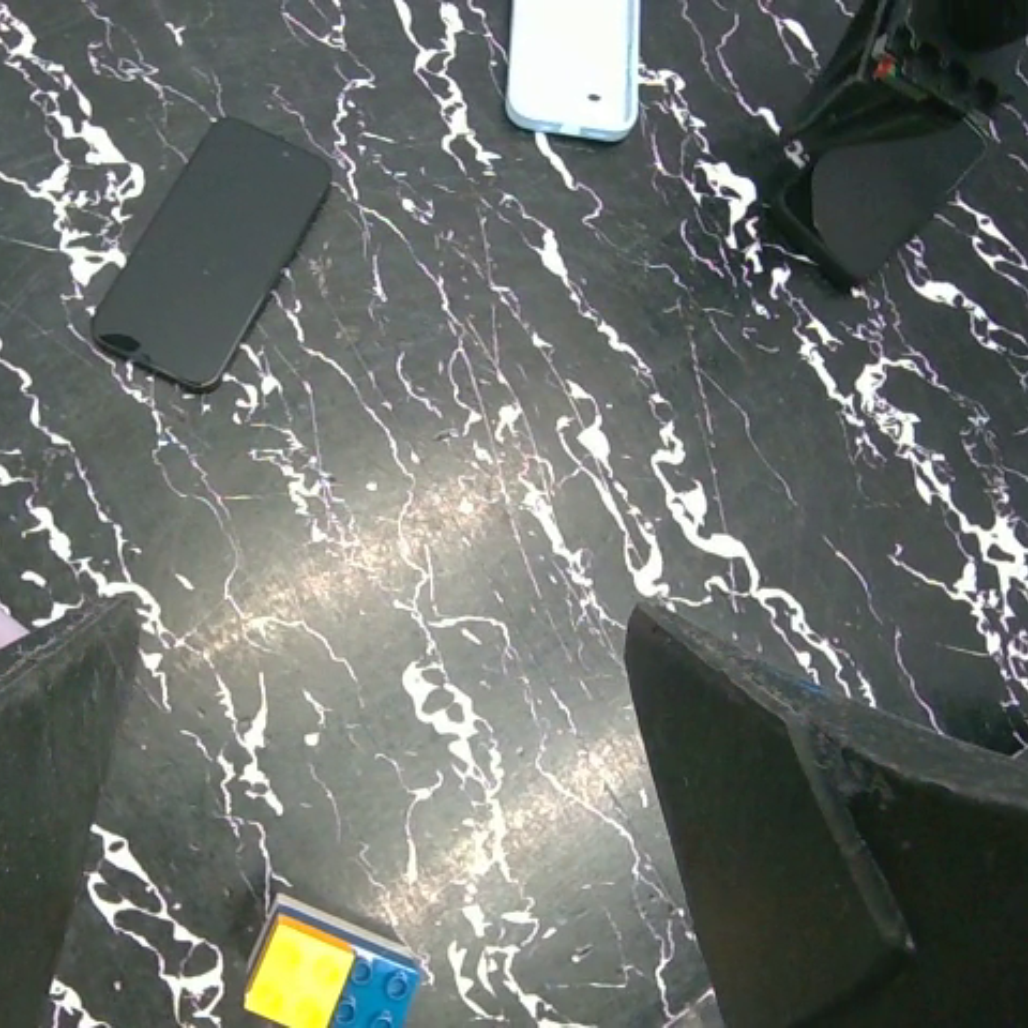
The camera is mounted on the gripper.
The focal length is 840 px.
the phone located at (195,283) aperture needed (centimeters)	7
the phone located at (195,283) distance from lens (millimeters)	429
